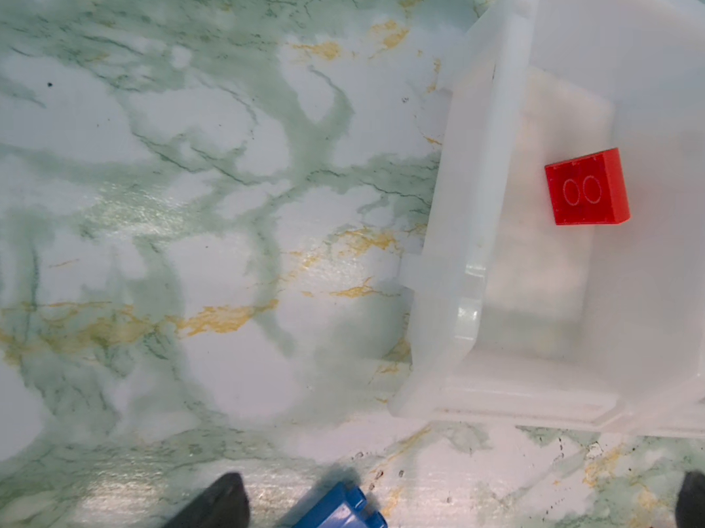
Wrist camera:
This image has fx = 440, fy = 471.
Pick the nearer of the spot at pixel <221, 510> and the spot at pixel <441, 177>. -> spot at pixel <221, 510>
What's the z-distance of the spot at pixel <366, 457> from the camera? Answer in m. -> 0.217
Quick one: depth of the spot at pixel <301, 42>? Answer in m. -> 0.202
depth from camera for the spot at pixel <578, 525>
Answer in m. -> 0.238
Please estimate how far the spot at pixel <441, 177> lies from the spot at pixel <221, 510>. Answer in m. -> 0.143
